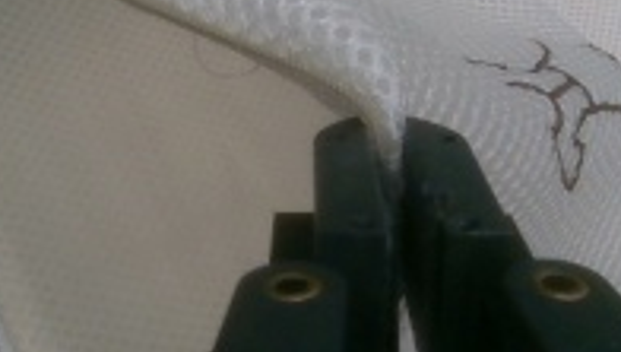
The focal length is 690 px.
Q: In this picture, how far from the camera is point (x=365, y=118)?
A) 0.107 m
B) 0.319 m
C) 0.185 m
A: A)
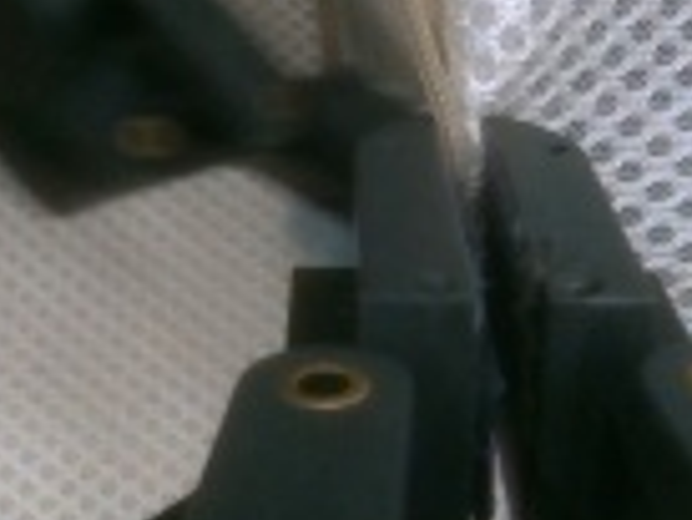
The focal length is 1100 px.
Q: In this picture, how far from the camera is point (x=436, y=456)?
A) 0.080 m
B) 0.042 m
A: A)
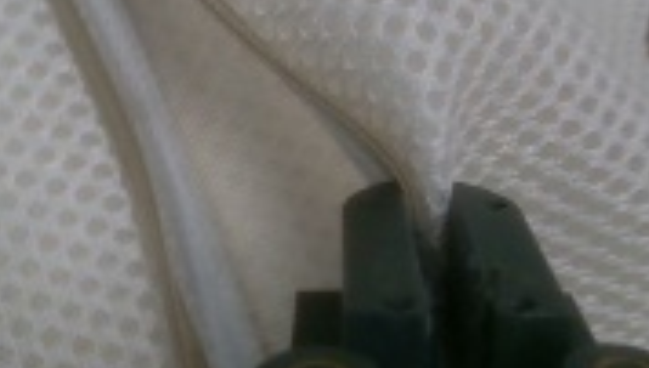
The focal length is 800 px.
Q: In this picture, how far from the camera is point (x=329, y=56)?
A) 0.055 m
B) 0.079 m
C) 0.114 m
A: C)
